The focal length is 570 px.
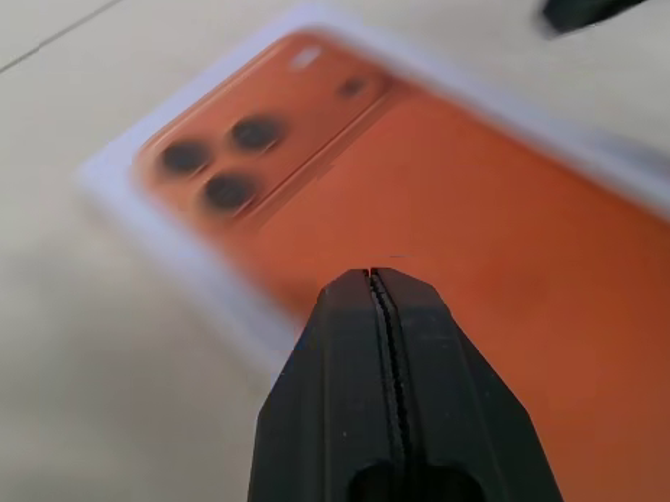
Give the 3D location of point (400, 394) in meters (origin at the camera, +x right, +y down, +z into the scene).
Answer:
(0.007, 0.016, 0.066)

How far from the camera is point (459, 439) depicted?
60 millimetres

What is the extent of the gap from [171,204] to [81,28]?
12.6cm

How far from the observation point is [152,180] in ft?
0.601

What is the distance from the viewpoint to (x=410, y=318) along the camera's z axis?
0.075 metres

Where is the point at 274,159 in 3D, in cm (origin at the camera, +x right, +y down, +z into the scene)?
(-2.0, -3.0, 18.6)

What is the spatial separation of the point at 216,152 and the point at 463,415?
0.147m

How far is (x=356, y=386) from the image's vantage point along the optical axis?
0.212ft

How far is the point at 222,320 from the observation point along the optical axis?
0.151 meters

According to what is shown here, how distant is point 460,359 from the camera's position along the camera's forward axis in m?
0.070

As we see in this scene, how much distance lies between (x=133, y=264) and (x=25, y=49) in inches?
5.39

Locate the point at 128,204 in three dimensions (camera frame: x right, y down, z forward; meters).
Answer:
(-0.065, -0.015, 0.177)

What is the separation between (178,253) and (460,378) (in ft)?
0.379

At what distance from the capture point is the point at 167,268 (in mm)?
162

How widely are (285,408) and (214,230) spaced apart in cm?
11.1

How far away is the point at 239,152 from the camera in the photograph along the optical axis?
0.620 ft

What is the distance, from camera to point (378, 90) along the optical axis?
20.2 cm

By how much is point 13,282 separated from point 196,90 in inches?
3.80
